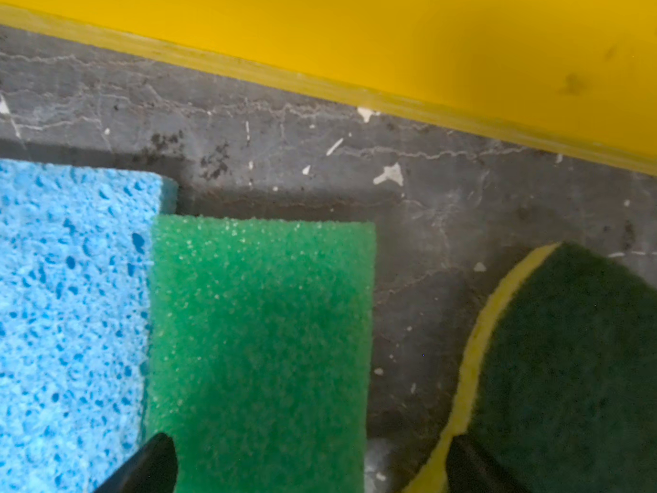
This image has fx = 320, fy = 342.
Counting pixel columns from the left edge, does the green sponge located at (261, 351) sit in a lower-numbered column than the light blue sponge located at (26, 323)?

No

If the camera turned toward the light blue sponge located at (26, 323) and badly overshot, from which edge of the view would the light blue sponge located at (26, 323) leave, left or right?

Right

